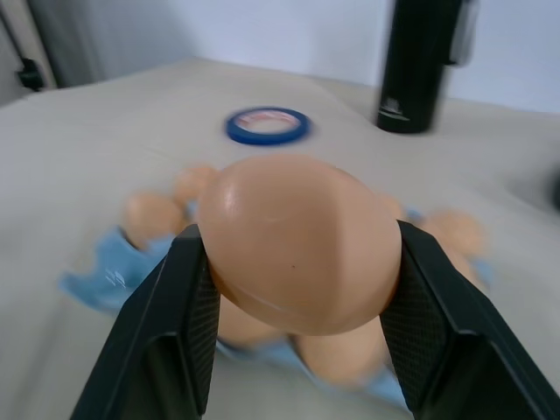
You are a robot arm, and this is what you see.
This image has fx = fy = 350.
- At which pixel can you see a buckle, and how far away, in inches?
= not found
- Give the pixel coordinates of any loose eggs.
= (297, 241)
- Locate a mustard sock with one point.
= not found
